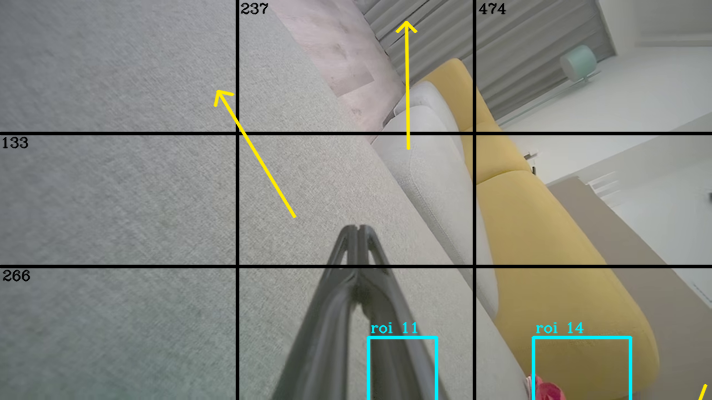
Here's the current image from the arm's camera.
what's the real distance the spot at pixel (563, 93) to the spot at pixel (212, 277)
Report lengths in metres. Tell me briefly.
Roughly 3.684 m.
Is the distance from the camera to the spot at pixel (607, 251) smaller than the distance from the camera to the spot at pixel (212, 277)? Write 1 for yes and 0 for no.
0
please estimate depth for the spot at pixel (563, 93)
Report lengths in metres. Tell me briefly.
Approximately 2.758 m.
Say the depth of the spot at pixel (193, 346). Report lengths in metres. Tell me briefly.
It's 0.112 m away.
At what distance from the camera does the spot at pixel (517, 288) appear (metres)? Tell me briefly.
Maybe 0.877 m.
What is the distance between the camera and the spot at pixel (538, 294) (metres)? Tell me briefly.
Somewhere near 0.817 m.
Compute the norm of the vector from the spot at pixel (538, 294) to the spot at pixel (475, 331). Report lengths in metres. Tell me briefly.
Estimated: 0.605 m.
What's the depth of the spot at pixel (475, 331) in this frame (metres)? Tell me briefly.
0.369 m.
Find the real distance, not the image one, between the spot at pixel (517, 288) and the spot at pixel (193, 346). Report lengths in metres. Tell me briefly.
~0.991 m
